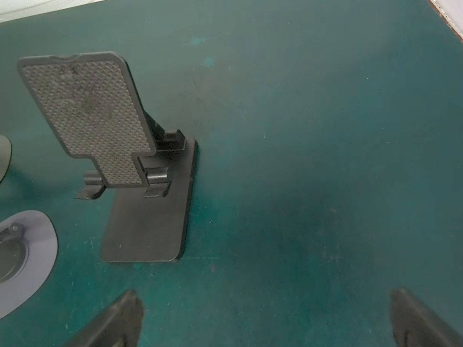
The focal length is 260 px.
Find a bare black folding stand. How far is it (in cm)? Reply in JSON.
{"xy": [83, 90], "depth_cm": 16.0}
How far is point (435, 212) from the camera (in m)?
0.219
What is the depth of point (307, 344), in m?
0.185
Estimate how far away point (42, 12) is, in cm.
39.6
